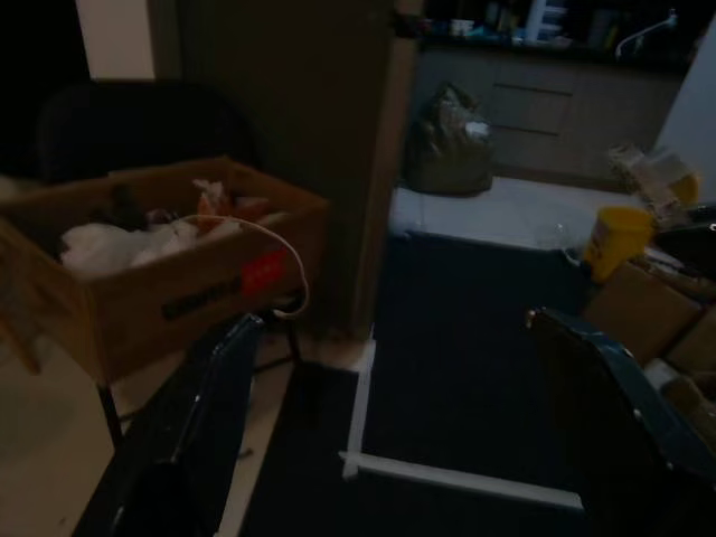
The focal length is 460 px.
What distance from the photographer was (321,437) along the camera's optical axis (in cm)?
102.6

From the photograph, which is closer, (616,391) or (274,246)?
(616,391)

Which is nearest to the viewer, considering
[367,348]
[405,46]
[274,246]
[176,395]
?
[176,395]

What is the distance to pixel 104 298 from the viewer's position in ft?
1.856

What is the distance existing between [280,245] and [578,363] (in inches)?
28.25

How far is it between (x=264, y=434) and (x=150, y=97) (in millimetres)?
754

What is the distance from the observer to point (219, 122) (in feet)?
3.196

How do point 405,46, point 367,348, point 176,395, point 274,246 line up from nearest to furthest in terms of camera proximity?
1. point 176,395
2. point 274,246
3. point 405,46
4. point 367,348

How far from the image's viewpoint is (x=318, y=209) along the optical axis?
82.8 centimetres

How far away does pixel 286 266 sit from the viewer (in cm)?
81.7

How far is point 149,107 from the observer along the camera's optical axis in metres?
0.900

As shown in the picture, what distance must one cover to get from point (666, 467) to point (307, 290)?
32.88 inches

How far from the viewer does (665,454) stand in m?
0.064

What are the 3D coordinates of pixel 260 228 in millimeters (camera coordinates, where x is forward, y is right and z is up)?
(721, -165, 54)

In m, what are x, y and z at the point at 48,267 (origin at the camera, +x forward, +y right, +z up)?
(0.611, -0.429, -0.008)

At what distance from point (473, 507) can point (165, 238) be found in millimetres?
786

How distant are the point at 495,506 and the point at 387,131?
0.834m

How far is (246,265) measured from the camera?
2.417ft

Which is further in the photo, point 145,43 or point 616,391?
point 145,43

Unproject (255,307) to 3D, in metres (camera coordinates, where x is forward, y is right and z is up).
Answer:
(0.799, -0.191, -0.078)

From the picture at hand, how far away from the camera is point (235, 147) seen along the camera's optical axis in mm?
995

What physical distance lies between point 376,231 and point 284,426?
20.39 inches

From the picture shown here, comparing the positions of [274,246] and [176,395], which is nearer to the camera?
[176,395]
